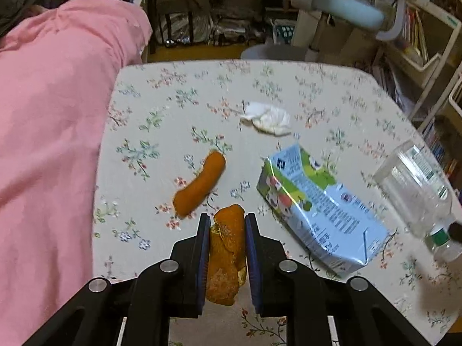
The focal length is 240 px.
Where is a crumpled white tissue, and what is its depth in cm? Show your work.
Pixel: (267, 117)
Endpoints: (243, 111), (291, 126)
Apparent size = sqrt((291 - 243)**2 + (126 - 111)**2) = 50 px
Real size ~ 6.2 cm
Distance = focal length * real size / apparent size = 240 * 6.2 / 50 = 29.8 cm
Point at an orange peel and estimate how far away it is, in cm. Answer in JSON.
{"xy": [225, 253], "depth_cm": 10.0}
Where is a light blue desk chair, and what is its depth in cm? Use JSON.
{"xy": [352, 2], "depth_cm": 49.3}
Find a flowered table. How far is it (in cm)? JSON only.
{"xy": [322, 93], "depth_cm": 35.7}
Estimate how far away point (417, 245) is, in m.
0.199
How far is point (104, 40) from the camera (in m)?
0.363
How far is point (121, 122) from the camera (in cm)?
26.0
